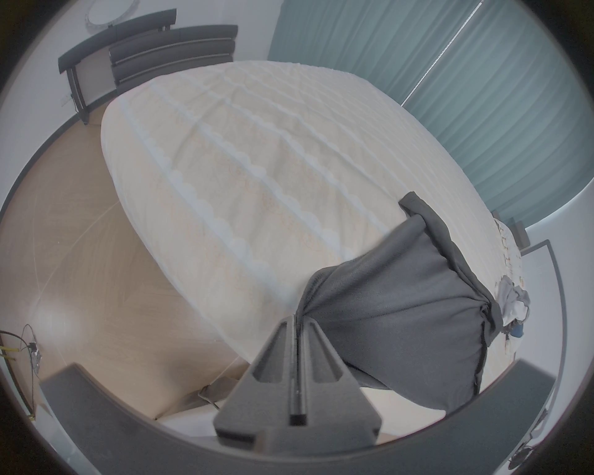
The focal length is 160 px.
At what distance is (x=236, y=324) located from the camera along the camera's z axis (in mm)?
125

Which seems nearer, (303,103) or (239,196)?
(239,196)

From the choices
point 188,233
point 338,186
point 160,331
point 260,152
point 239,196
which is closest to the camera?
point 188,233

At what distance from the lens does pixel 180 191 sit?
14.2 cm

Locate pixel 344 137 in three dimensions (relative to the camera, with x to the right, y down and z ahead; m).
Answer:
(0.093, -0.192, 0.271)

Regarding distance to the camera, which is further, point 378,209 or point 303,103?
point 303,103

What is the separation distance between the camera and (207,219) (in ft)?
0.467

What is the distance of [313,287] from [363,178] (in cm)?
19.4

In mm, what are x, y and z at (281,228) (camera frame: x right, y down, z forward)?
(-15, -9, 162)

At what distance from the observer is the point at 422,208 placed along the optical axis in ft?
0.699

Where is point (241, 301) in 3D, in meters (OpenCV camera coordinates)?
(-0.047, 0.056, 0.130)

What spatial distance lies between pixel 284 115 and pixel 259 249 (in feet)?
0.793

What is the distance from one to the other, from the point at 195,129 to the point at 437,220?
385 mm

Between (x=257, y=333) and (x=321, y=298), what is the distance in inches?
2.53

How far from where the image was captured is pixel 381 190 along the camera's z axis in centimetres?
23.8

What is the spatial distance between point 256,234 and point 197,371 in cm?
54.9

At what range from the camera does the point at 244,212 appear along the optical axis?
155 mm

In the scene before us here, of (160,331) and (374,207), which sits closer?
(374,207)

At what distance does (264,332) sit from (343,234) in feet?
0.436

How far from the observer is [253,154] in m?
0.185

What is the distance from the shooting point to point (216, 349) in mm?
402

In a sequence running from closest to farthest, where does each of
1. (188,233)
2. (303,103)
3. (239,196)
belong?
1. (188,233)
2. (239,196)
3. (303,103)

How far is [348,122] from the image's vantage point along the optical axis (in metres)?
0.309
